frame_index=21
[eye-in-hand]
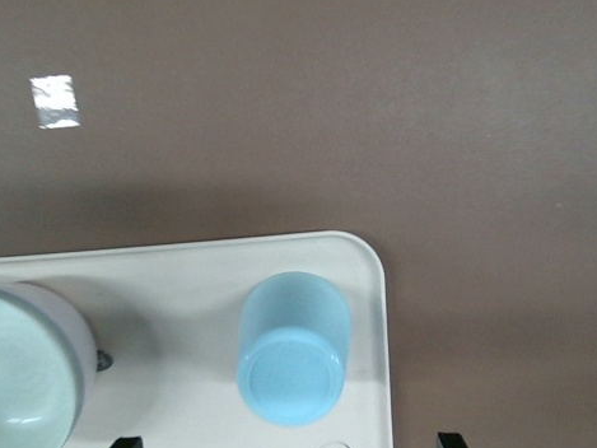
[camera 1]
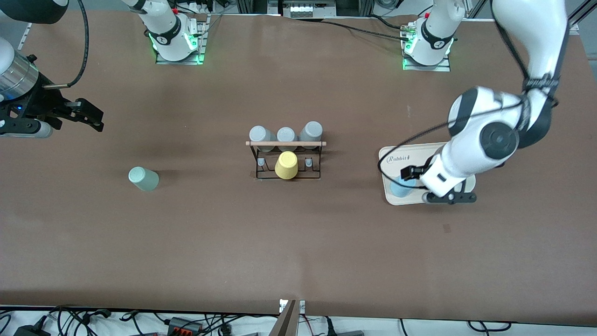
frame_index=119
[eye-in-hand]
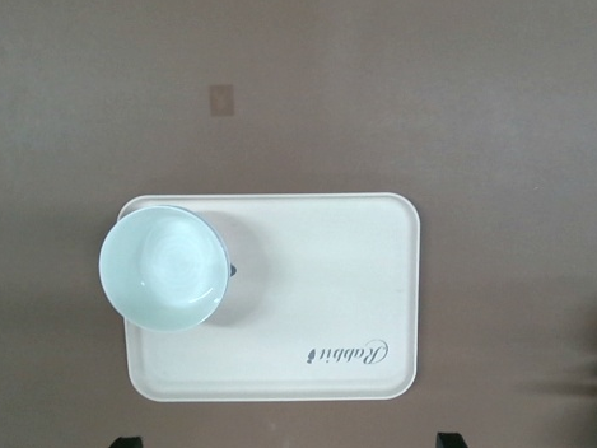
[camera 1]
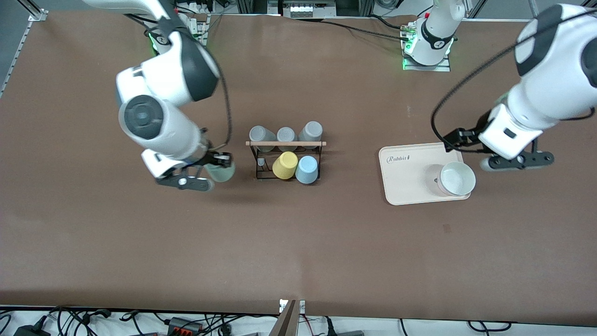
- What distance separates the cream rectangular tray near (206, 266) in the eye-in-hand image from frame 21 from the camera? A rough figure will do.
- The camera sees the cream rectangular tray near (206, 266) in the eye-in-hand image from frame 21 at a depth of 33 cm.
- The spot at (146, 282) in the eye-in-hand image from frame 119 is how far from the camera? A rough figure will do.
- The camera depth at the spot at (146, 282) in the eye-in-hand image from frame 119 is 50 cm.
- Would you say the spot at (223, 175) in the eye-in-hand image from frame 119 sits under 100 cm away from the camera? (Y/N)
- Y
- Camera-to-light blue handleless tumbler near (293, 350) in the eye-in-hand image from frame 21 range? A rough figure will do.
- Seen from the camera, the light blue handleless tumbler near (293, 350) in the eye-in-hand image from frame 21 lies at a depth of 25 cm.
